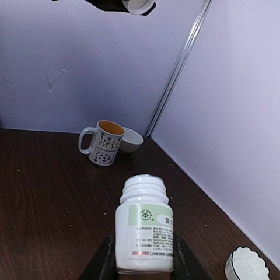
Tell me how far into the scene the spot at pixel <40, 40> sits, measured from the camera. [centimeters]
approximately 51.9 cm
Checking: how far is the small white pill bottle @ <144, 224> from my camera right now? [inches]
approximately 3.1 in
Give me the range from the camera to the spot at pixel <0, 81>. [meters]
approximately 0.515 m
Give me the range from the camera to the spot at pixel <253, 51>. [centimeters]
approximately 59.9 cm
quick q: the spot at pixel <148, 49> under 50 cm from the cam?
no
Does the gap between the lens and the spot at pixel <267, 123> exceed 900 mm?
no
